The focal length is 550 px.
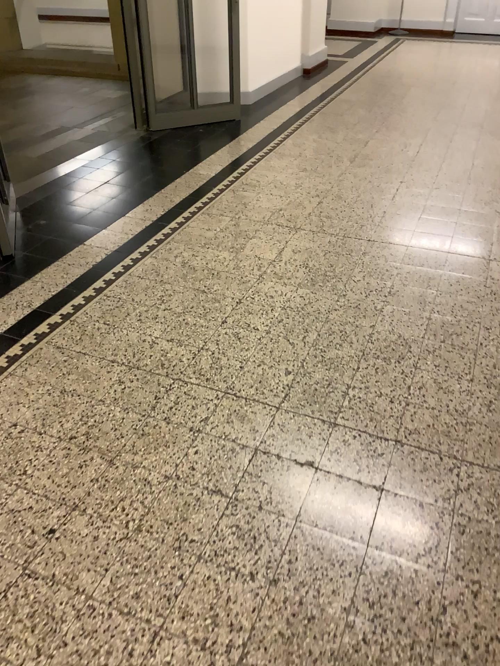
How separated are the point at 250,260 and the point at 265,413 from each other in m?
1.12

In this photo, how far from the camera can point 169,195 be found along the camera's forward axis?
11.6ft

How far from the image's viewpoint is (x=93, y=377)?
6.82 ft

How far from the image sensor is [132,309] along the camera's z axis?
2.46 metres

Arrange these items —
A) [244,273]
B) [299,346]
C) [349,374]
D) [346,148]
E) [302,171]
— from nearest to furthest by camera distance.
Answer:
[349,374] < [299,346] < [244,273] < [302,171] < [346,148]

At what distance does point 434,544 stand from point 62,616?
0.97m

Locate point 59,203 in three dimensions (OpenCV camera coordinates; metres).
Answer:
(-1.17, -0.76, 3.44)

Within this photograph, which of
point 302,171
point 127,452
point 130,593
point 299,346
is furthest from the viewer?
point 302,171

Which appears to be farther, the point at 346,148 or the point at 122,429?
the point at 346,148

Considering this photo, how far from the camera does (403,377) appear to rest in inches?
80.9

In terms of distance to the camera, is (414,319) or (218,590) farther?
(414,319)

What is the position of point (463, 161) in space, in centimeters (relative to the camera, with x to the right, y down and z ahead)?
(157, -120, 405)

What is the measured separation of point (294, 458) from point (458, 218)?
209cm

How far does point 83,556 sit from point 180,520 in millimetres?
268

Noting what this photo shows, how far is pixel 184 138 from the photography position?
15.2ft

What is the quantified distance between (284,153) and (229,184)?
2.54ft

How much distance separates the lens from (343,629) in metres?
1.31

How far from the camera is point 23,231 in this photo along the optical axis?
3041 mm

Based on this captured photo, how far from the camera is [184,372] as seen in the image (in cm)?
210

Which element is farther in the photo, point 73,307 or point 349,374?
point 73,307

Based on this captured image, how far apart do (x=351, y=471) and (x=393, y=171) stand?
2750 millimetres

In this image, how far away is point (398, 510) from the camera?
5.18 feet

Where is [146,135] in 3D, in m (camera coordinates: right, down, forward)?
(-0.88, -1.62, 4.72)
